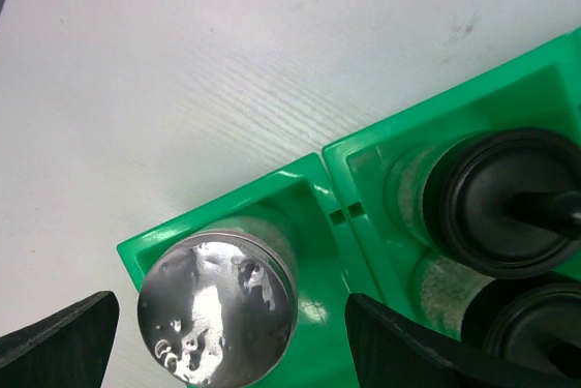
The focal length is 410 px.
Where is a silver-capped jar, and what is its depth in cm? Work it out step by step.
Pixel: (216, 304)
Edges: (138, 303), (295, 299)
Span in the image = sqrt((295 - 138)^2 + (303 - 299)^2) = 157 px
Actual span: about 5.6 cm
Distance = focal length * actual span / span in the image = 410 * 5.6 / 157 = 14.6 cm
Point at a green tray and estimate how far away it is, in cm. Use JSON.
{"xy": [355, 251], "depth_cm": 20.5}
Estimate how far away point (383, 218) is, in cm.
27.0
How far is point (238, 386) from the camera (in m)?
0.15
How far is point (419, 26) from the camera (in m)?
0.25
